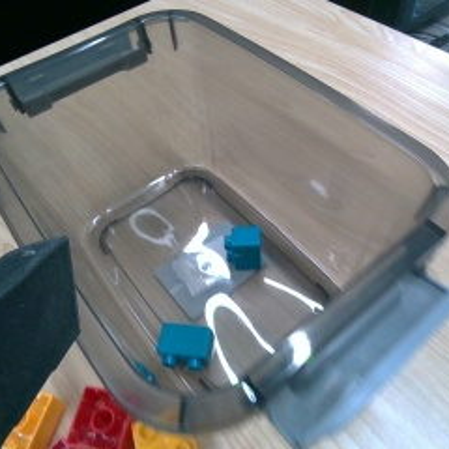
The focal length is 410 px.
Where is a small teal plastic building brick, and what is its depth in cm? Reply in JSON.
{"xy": [184, 347], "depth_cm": 24.6}
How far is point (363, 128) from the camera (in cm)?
19.5
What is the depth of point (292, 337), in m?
0.136
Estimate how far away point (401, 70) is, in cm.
42.9
